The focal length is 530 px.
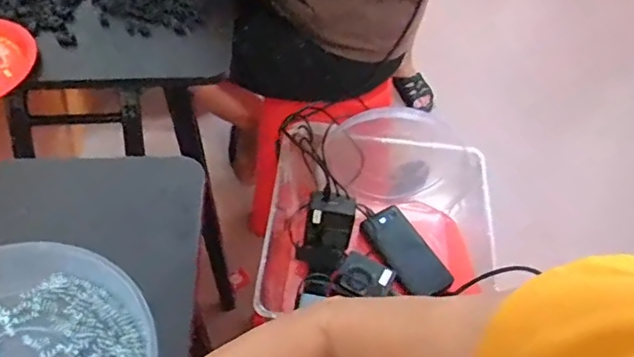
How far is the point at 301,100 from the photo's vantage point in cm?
103.5

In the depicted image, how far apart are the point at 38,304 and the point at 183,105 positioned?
334 millimetres

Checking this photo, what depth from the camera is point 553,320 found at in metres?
0.230

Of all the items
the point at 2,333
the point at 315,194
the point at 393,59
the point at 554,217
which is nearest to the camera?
the point at 2,333

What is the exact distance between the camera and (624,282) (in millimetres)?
231

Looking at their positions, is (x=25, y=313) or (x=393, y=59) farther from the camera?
(x=393, y=59)

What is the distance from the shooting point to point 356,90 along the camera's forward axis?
101.2cm

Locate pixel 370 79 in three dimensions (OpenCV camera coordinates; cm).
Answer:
(10.3, -18.8, 100.4)

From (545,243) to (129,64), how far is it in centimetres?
118.1

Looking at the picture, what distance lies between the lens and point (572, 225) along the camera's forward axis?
1.567 metres

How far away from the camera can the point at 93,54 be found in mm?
680

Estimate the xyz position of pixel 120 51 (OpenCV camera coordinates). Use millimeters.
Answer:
(-256, -165, 687)

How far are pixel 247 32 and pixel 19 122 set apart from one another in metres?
0.398

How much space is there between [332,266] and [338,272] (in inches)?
0.72

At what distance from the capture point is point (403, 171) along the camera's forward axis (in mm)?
865

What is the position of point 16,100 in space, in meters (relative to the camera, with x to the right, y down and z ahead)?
(-0.444, -0.115, 0.781)

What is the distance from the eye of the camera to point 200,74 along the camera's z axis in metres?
0.677

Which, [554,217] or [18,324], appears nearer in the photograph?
[18,324]

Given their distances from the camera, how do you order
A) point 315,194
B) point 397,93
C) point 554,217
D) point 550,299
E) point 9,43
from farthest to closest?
point 397,93
point 554,217
point 315,194
point 9,43
point 550,299

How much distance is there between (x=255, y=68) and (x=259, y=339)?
71.1 cm

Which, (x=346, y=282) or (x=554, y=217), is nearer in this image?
(x=346, y=282)

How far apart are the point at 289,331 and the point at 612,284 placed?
21.4 centimetres

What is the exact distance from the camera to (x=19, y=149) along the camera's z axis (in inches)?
31.50
